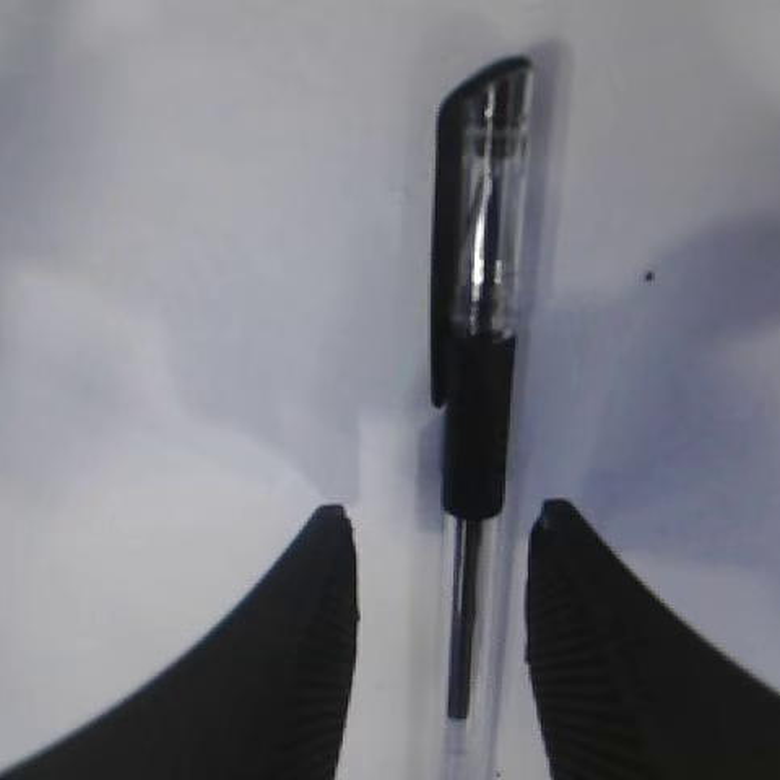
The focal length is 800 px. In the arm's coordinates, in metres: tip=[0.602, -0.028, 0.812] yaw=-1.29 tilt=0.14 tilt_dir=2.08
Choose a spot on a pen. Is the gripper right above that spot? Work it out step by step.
Pen: pixel (481, 121)
Spot straight below the gripper: (440, 503)
Gap right in the picture ≈ 0.005 m
Gap up in the picture ≈ 0.058 m
Picture right, in the arm's axes = (cos(yaw), sin(yaw)) = (cos(-1.29), sin(-1.29)) = (0.277, -0.961)
Picture up, in the arm's axes = (-sin(yaw), cos(yaw)) = (0.961, 0.277)
Move = gap right × picture right + gap up × picture up = 0.005 × (0.277, -0.961) + 0.058 × (0.961, 0.277) = (0.057, 0.011) m
Goal = tip + move = (0.602, -0.028) + (0.057, 0.011) = (0.659, -0.017) m
Length of the move = √(0.057² + 0.011²) = 0.058 m
Lined up (within 0.02 m)? 0.058 ≥ 0.02, so no
